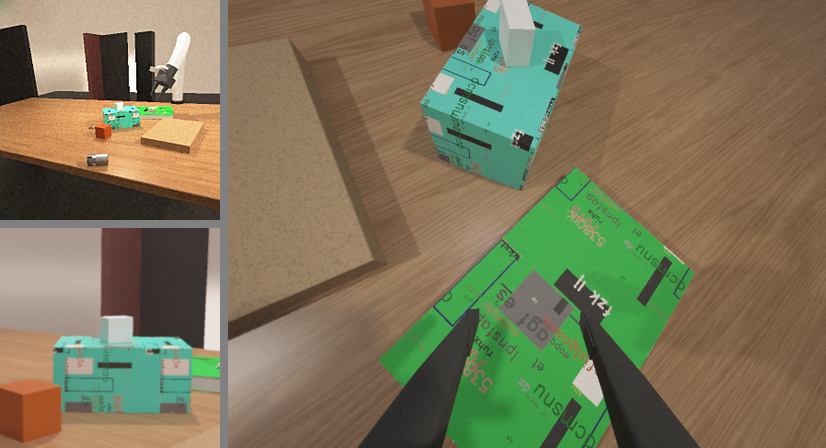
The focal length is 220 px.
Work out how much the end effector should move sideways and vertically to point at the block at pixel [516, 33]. Left 0 inches and up 6 inches
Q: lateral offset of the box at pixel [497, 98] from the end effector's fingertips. Left 1 inch
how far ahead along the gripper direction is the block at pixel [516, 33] 4 inches
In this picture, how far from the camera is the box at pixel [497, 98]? 7 inches
